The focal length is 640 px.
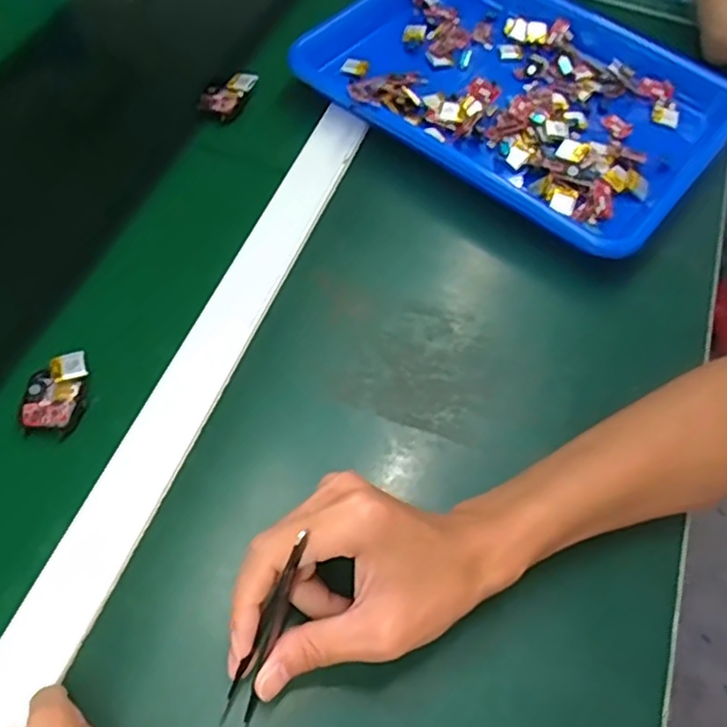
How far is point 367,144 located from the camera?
0.559 meters

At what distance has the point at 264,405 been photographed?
413 mm

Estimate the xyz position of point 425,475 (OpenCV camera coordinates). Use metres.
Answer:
(0.038, 0.069, 0.398)

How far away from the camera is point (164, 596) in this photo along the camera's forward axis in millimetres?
347

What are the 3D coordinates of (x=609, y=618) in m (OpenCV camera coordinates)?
(0.134, 0.139, 0.356)

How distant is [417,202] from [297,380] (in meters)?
0.205

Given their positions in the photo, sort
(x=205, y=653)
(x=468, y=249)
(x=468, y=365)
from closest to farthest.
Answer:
1. (x=205, y=653)
2. (x=468, y=365)
3. (x=468, y=249)

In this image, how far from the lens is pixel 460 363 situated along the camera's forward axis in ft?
1.467

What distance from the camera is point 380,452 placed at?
40.6 centimetres

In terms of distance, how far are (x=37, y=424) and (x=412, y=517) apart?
0.794ft

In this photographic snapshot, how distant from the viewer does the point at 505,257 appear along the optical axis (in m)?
0.526

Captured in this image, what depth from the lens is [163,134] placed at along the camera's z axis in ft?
4.186

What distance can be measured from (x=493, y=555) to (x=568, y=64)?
0.470 m

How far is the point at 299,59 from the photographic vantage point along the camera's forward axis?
540 mm

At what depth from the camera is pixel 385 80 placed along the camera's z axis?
0.565 metres

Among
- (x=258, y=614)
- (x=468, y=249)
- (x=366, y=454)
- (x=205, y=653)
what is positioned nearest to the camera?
(x=258, y=614)

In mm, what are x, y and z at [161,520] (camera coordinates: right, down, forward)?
(-118, 92, 367)

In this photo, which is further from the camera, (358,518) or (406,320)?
(406,320)

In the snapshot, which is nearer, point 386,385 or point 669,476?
point 669,476

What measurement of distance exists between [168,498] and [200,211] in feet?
0.899

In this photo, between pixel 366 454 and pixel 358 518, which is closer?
pixel 358 518

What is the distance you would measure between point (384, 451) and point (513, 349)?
0.119 m

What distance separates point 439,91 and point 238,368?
31.9 cm
